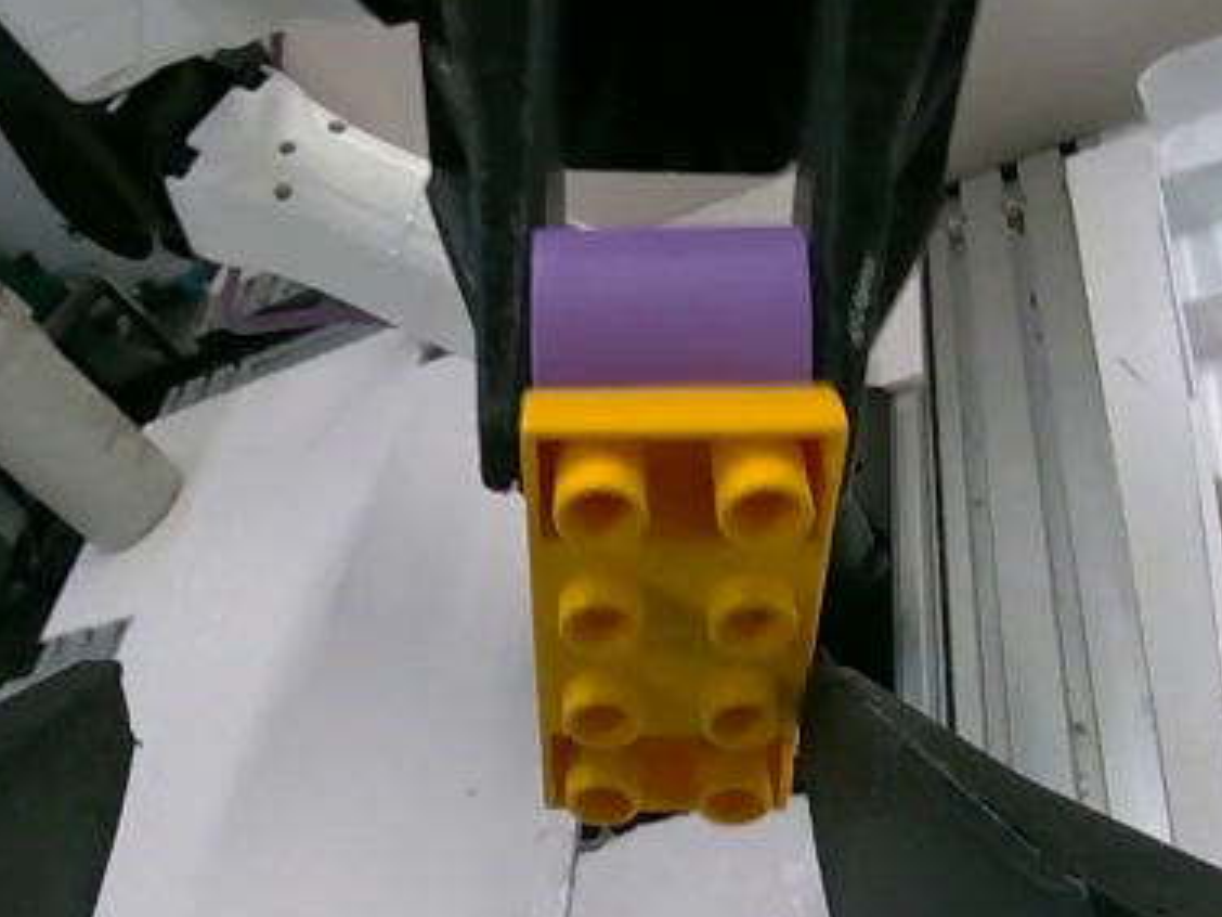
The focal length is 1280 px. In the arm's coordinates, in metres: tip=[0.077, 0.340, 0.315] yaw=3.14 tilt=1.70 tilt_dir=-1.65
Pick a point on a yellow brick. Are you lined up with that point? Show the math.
Yellow brick: at (687, 609)
Where the gripper would land if lowered vertically: below the image
Offset right in the image ≈ 0.029 m
Offset up in the image ≈ -0.002 m
Image right, in the arm's axes = (cos(yaw), sin(yaw)) = (cos(3.14), sin(3.14)) = (-1.000, 0.002)
Image up, in the arm's axes = (-sin(yaw), cos(yaw)) = (-0.002, -1.000)
Move = offset right * image right + offset up * image up = 0.029 * (-1.000, 0.002) + (-0.002) * (-0.002, -1.000) = (-0.029, 0.002) m
New position = tip + move = (0.077, 0.340) + (-0.029, 0.002) = (0.048, 0.342) m
Distance to move = sqrt((-0.029)^2 + 0.002^2) = 0.029 m
Lined up (within 0.02 m)? 0.029 >= 0.02, so no
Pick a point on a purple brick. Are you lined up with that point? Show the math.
Purple brick: at (667, 304)
Where the gripper would land if lowered vertically: below the image
Offset right in the image ≈ 0.039 m
Offset up in the image ≈ 0.026 m
Image right, in the arm's axes = (cos(yaw), sin(yaw)) = (cos(3.14), sin(3.14)) = (-1.000, 0.002)
Image up, in the arm's axes = (-sin(yaw), cos(yaw)) = (-0.002, -1.000)
Move = offset right * image right + offset up * image up = 0.039 * (-1.000, 0.002) + 0.026 * (-0.002, -1.000) = (-0.039, -0.026) m
New position = tip + move = (0.077, 0.340) + (-0.039, -0.026) = (0.038, 0.314) m
Distance to move = sqrt((-0.039)^2 + (-0.026)^2) = 0.047 m
Lined up (within 0.02 m)? 0.047 >= 0.02, so no
